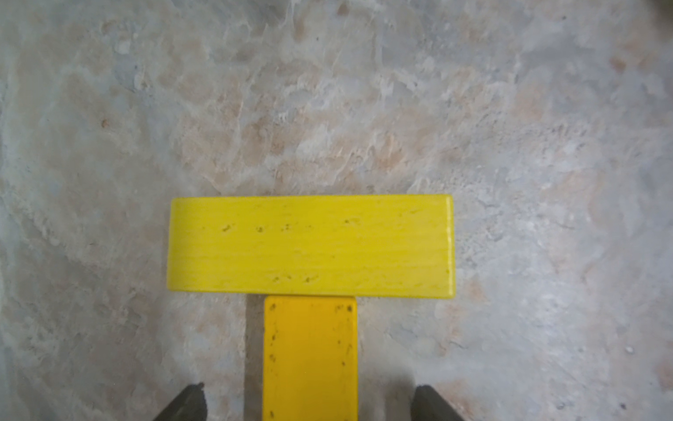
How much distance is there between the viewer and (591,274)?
0.10 meters

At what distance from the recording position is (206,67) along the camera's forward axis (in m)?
0.11

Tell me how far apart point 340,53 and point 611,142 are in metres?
0.09

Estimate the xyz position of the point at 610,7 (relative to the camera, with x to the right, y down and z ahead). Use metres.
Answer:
(0.087, -0.061, 0.107)

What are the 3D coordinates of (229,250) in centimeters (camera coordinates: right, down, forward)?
(-3.3, 1.2, 8.8)

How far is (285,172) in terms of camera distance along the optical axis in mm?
102

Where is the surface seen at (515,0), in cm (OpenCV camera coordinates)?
(5.9, -6.5, 10.8)

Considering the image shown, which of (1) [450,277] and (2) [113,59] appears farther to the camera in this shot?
(2) [113,59]

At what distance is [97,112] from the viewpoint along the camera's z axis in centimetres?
10.6

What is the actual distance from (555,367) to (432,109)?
84mm

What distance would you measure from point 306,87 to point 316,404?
95 mm

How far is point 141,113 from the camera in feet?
0.35

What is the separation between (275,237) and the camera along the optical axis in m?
0.09

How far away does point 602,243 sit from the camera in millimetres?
98

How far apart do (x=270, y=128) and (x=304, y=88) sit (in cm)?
1.8

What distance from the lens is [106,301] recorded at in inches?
3.83

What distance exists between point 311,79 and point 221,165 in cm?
4.2

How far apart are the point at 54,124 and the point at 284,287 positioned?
0.358 feet

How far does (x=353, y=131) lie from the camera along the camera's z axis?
0.10 meters
